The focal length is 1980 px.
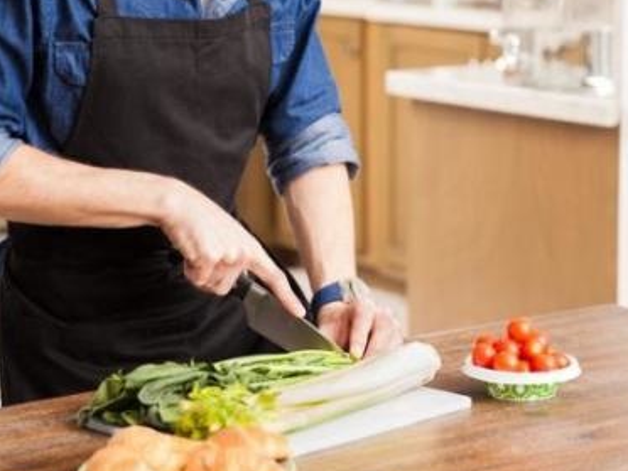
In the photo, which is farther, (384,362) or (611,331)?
(611,331)

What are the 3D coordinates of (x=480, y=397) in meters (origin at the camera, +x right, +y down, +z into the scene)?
(0.17, 0.17, 2.05)

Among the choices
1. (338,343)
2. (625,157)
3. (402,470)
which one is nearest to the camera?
(402,470)

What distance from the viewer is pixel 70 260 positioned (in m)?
2.26

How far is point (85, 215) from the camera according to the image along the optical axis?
2096mm

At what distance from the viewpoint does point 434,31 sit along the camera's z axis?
5.49m

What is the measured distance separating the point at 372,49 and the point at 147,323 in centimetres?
359

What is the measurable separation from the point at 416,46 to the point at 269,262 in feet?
11.6

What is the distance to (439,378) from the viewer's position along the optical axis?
2.13 m

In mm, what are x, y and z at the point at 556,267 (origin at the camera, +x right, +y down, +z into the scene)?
(485, 64, 3950)

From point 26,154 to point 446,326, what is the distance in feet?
7.72

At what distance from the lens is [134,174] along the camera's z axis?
208cm

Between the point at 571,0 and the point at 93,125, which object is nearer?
the point at 93,125

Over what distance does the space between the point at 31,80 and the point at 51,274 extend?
0.78 feet

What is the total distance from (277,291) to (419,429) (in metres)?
0.28

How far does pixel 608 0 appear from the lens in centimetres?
394

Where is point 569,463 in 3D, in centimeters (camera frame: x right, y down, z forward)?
(24, 21, 181)

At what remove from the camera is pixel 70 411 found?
199 cm

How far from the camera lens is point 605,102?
3.75m

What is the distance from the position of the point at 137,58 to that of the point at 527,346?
55 cm

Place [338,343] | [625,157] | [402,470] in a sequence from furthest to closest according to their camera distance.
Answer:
[625,157]
[338,343]
[402,470]

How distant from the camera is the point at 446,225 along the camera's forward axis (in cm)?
425

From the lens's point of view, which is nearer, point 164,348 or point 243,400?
point 243,400
